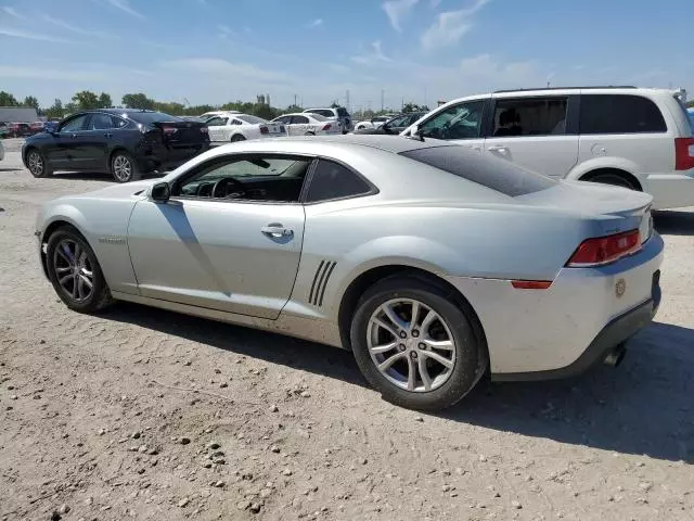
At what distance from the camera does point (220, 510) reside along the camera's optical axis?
2.50m

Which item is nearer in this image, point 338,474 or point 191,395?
point 338,474

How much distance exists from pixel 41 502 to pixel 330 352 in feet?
6.56

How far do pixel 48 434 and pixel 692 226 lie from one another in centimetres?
802

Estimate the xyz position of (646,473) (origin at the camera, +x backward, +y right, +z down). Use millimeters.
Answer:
(-2684, 1338, 951)

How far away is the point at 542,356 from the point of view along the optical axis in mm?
2938

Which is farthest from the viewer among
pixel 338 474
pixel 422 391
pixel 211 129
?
pixel 211 129

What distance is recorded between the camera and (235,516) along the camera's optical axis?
2469 millimetres

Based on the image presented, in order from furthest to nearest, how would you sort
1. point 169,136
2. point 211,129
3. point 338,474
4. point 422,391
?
point 211,129
point 169,136
point 422,391
point 338,474

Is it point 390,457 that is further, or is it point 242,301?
point 242,301

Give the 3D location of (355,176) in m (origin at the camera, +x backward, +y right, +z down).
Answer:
(-3.46, 0.05, -0.48)

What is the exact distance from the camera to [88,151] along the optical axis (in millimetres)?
13250

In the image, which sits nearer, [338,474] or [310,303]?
[338,474]

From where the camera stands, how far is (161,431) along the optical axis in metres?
3.11

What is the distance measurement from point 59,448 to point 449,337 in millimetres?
2021

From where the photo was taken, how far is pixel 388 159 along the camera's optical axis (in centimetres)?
347

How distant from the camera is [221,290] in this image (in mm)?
3875

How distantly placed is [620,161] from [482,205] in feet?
16.4

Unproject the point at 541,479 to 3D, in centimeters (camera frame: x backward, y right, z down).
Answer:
(-267, 86, 97)

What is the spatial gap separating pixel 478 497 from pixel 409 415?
750 millimetres

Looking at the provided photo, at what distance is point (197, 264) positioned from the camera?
3936 millimetres

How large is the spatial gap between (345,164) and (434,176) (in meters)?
0.55

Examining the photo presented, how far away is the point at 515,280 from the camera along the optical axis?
2863 mm
